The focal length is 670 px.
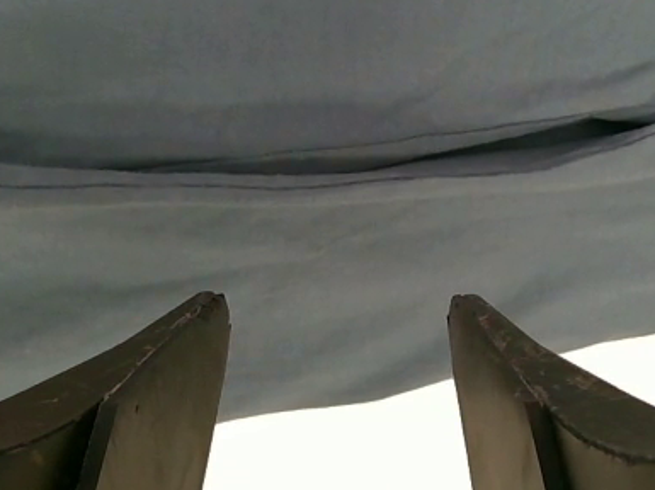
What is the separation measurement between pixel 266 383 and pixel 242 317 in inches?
1.33

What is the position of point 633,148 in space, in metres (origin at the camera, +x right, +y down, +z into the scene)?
(0.126, -0.039, 0.265)

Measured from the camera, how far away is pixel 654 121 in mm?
265

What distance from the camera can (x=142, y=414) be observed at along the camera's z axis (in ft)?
0.317

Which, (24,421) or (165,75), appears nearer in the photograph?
(24,421)

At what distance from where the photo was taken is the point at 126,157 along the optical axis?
0.709 ft

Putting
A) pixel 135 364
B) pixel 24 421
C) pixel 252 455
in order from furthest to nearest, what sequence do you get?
pixel 252 455, pixel 135 364, pixel 24 421

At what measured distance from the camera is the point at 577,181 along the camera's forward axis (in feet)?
0.874

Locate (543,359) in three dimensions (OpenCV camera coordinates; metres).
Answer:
(0.032, 0.017, 0.099)

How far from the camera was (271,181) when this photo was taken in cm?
22.8

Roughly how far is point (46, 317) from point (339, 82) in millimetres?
127

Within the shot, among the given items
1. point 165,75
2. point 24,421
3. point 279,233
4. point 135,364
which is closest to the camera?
point 24,421

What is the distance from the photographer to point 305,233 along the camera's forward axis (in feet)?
0.795

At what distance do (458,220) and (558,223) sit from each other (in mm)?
48

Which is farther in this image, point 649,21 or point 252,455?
point 252,455

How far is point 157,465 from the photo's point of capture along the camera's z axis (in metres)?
0.104

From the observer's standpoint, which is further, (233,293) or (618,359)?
(618,359)

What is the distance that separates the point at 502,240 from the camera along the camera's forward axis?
27.0 cm

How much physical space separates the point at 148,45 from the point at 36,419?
0.487 ft

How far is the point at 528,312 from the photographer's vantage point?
28.9cm

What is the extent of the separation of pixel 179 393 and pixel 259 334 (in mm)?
144

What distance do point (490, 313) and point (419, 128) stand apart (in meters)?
0.126

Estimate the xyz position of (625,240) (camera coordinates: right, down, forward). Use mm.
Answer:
(132, -2, 289)
